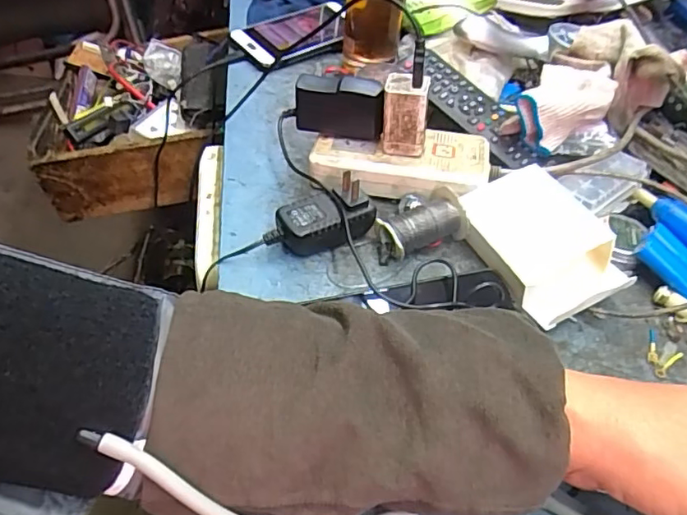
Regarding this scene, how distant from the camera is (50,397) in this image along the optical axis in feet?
0.809

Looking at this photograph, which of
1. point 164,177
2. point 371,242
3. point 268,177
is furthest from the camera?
point 164,177

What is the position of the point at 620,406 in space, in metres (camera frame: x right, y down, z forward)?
(0.132, 0.071, 0.267)

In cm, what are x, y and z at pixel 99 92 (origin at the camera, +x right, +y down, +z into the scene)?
(-37.1, -25.1, 89.2)

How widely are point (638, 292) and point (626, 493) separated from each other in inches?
8.63

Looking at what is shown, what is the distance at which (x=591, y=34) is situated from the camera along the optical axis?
534 millimetres

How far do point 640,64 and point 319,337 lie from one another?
16.00 inches

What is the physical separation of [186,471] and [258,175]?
0.975 ft

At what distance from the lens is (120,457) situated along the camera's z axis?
257mm

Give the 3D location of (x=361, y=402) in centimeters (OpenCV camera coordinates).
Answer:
(0.9, 6.7, 26.3)

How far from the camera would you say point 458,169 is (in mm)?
469

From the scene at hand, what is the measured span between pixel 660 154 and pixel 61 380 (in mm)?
532

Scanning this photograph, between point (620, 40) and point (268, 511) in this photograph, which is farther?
point (620, 40)

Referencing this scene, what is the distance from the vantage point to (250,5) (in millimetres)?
739

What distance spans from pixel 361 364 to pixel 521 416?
3.00 inches

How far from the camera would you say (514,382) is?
0.261 metres

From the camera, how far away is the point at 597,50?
535 mm

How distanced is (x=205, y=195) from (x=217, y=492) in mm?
314

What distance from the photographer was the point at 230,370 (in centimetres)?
26.9

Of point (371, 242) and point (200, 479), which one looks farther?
point (371, 242)

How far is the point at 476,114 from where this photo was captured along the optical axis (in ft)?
1.774

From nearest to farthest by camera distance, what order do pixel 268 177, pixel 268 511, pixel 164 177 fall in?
pixel 268 511 → pixel 268 177 → pixel 164 177

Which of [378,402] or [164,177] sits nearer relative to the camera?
[378,402]
